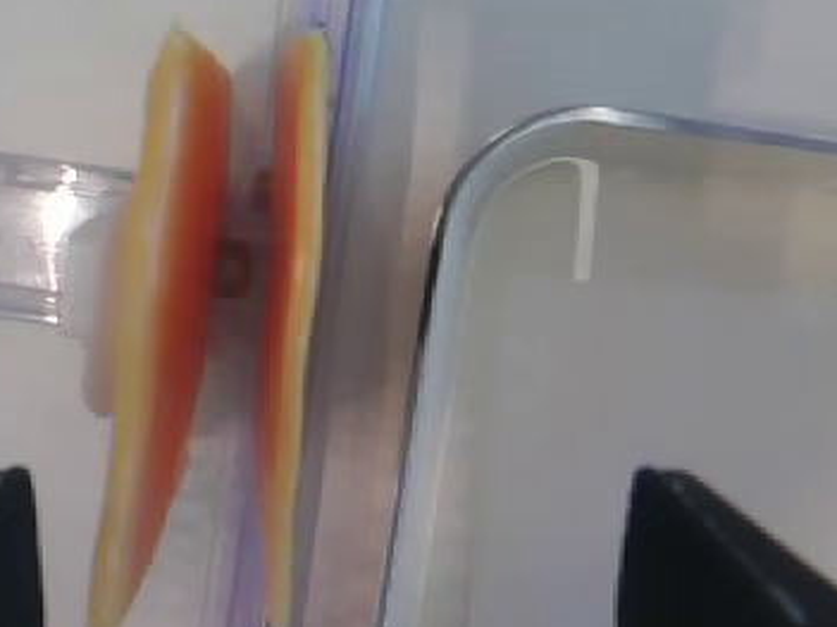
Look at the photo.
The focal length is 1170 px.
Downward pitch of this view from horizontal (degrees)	79
